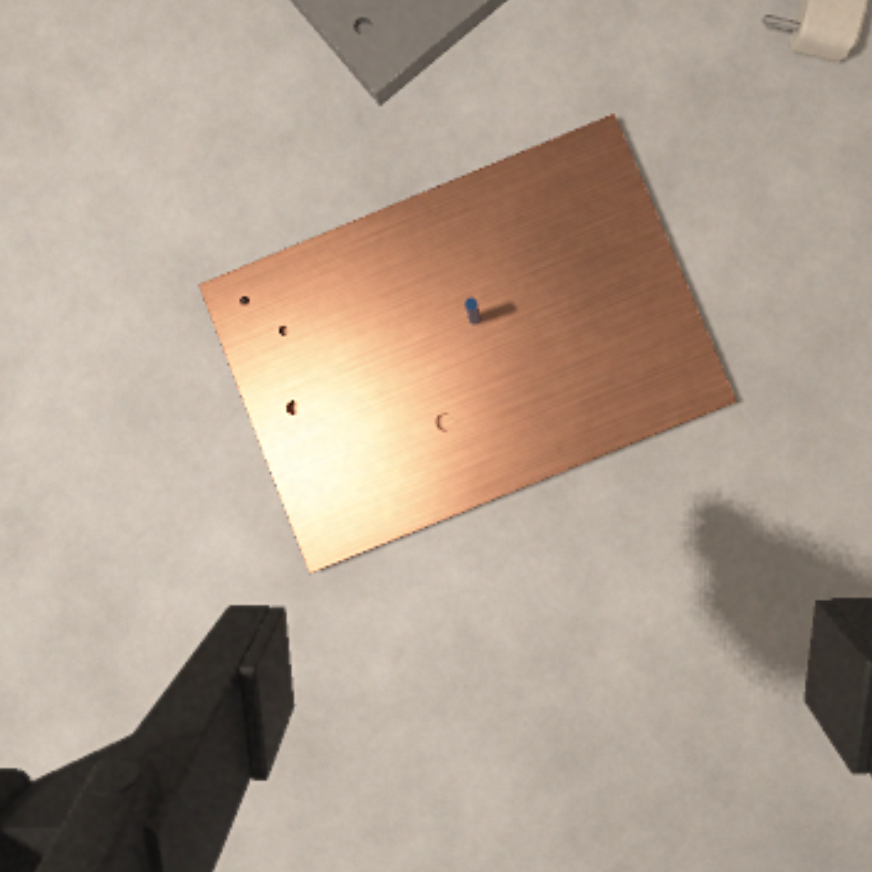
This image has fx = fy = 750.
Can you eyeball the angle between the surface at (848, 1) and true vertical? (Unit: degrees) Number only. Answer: 90
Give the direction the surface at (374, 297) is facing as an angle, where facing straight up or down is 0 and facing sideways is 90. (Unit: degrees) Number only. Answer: 0
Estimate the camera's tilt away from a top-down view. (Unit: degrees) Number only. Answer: 5
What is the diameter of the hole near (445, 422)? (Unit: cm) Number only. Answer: 1
